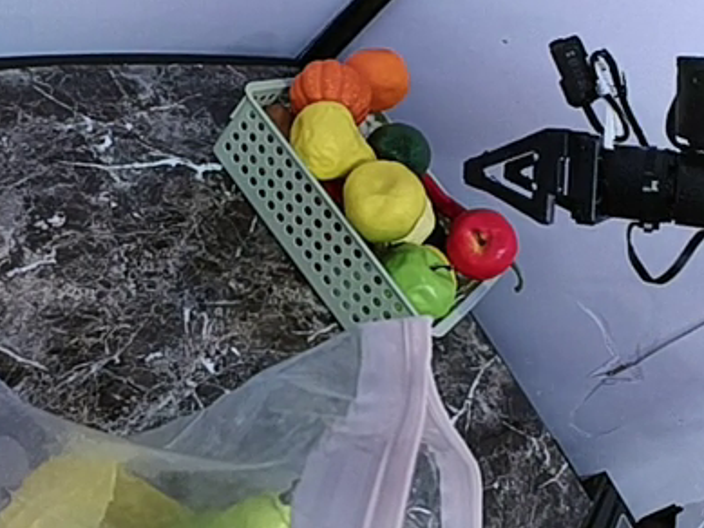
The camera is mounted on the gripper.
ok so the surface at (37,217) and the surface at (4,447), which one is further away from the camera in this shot the surface at (37,217)
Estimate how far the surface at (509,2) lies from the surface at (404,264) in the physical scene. about 16.2 inches
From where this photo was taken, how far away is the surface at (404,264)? about 21.5 inches
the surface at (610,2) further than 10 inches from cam yes
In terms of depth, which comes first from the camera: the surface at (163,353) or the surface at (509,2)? the surface at (163,353)
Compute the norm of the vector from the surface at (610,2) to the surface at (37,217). about 25.8 inches
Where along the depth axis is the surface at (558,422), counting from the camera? about 31.9 inches
